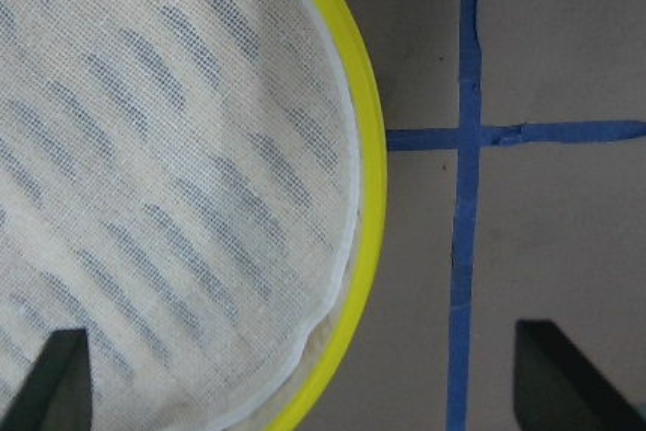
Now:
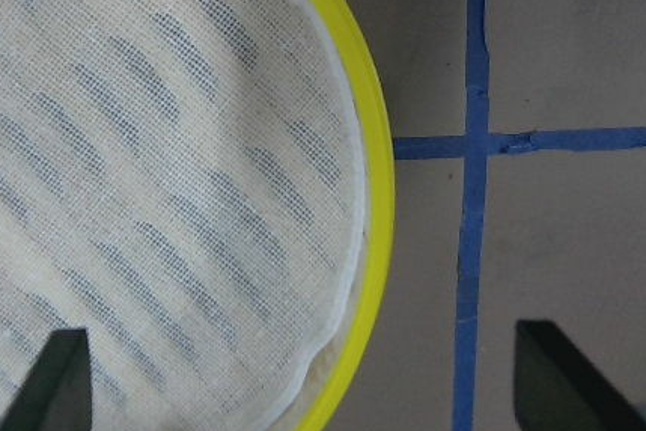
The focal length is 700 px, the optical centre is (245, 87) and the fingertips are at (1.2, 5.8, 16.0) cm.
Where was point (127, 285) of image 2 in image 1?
[135, 264]
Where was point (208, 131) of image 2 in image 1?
[212, 118]
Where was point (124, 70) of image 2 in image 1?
[133, 59]
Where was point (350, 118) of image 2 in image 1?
[345, 105]
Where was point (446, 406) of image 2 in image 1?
[441, 388]
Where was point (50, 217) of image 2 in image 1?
[63, 199]
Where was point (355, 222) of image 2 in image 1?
[350, 203]
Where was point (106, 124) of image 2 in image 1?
[116, 111]
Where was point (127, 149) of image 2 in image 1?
[136, 135]
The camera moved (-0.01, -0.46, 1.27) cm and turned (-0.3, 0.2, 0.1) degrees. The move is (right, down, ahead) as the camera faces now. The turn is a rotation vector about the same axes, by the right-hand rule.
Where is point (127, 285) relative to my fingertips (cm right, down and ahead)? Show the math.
In image 1: (135, 264)
Lens distortion: small
Without the rotation = (135, 264) rotated by (0.3, -0.2, -0.1) degrees = (133, 260)
Disparity in y = 260 - 285 = -25 px
Pixels from centre = 260 - 87 = 173 px
Depth = (focal length · move down - pixels from centre · move ahead) / disparity = (700 · (-0.46) - 173 · 1.27) / (-25) = (-322 - 219.71) / (-25) = -541.71 / (-25) = 21.7 cm
Right of the camera = (x - centre x) · depth / focal length = (127 - 245) · 21.7 / 700 = -3.7 cm
Down from the camera = (y - centre y) · depth / focal length = (285 - 87) · 21.7 / 700 = 6.1 cm
Offset = (right, down, depth) - fingertips = (-3.7, 6.1, 21.7) - (1.2, 5.8, 16.0) = (-4.9, 0.3, 5.7) cm
If I closed now, would that point be between the fingertips? no
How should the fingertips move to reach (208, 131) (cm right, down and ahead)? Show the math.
In image 1: (212, 118)
Lens distortion: small
Without the rotation = (212, 118) rotated by (0.3, -0.2, -0.1) degrees = (210, 114)
Disparity in y = 114 - 131 = -17 px
Pixels from centre = 114 - 87 = 27 px
Depth = (focal length · move down - pixels from centre · move ahead) / disparity = (700 · (-0.46) - 27 · 1.27) / (-17) = (-322 - 34.29) / (-17) = -356.29 / (-17) = 21.0 cm
Right of the camera = (x - centre x) · depth / focal length = (208 - 245) · 21.0 / 700 = -1.1 cm
Down from the camera = (y - centre y) · depth / focal length = (131 - 87) · 21.0 / 700 = 1.3 cm
Offset = (right, down, depth) - fingertips = (-1.1, 1.3, 21.0) - (1.2, 5.8, 16.0) = (-2.3, -4.5, 5.0) cm
If I closed now, would that point be between the fingertips? no
